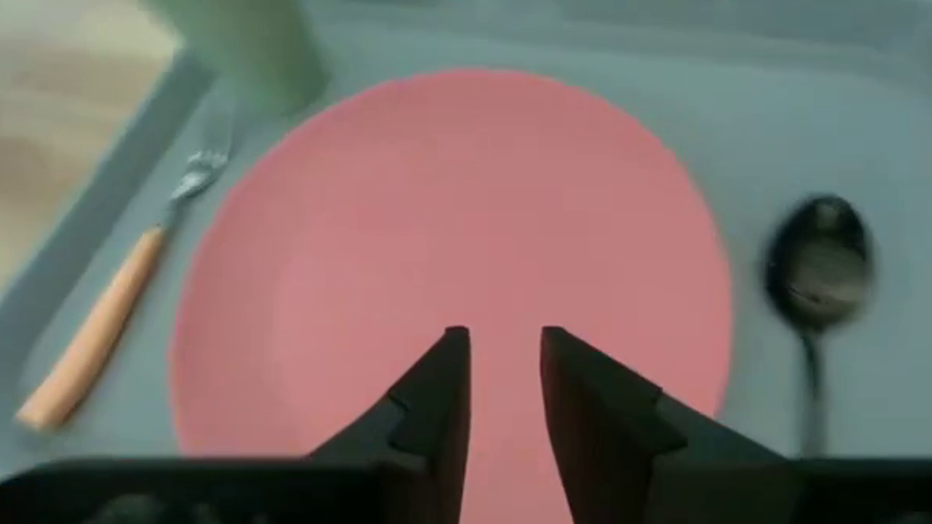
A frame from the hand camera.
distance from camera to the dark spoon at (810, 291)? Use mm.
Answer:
190mm
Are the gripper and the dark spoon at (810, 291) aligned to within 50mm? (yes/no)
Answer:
no
